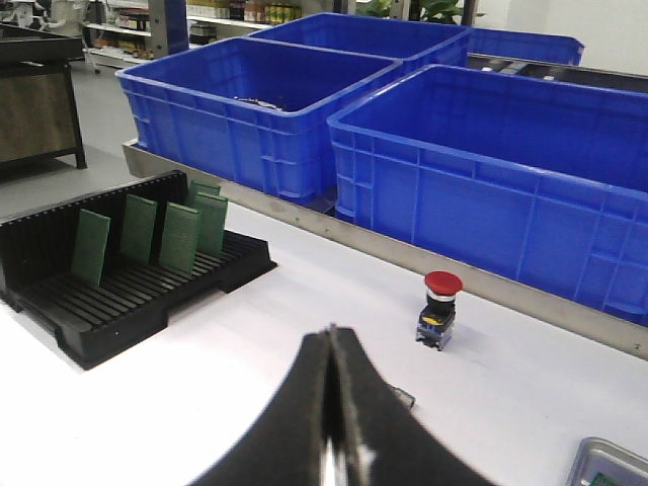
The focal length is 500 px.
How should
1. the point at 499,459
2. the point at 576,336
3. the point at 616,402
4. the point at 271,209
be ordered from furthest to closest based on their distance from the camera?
1. the point at 271,209
2. the point at 576,336
3. the point at 616,402
4. the point at 499,459

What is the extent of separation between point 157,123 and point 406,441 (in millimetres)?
906

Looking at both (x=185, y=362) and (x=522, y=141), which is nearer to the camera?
(x=185, y=362)

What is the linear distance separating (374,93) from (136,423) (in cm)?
54.7

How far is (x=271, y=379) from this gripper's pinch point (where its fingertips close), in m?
0.381

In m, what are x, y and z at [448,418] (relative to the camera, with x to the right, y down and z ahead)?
(0.113, 0.167, 0.447)

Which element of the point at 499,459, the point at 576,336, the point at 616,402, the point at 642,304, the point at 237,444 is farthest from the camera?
the point at 576,336

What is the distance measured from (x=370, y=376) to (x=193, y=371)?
0.427 metres

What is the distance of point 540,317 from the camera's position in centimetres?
58.8

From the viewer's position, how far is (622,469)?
404 mm

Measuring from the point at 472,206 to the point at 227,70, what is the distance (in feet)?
2.366

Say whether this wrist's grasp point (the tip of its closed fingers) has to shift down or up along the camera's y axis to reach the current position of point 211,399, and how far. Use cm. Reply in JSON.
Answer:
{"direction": "down", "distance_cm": 11.9}

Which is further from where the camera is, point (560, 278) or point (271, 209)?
point (271, 209)

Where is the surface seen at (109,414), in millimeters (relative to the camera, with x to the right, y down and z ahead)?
(-181, 157, 431)

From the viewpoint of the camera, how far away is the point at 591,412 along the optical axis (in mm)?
461

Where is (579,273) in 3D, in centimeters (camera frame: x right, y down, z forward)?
(28.3, 4.6, 55.0)

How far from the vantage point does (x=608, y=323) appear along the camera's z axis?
0.545 metres

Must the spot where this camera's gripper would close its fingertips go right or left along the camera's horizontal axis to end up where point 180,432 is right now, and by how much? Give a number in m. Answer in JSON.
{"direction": "left", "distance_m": 0.119}

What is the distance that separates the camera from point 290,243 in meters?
0.730

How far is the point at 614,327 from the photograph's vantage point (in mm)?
543

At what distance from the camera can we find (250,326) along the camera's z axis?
548 mm

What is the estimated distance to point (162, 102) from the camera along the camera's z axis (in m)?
0.854

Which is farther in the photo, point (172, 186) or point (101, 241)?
point (172, 186)

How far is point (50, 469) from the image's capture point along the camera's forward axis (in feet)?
1.249

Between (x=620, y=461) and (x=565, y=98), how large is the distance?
1.755ft

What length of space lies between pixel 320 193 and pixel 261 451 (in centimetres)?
73.6

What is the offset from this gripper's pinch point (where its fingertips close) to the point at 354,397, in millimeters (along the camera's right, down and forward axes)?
(3, -4, -33)
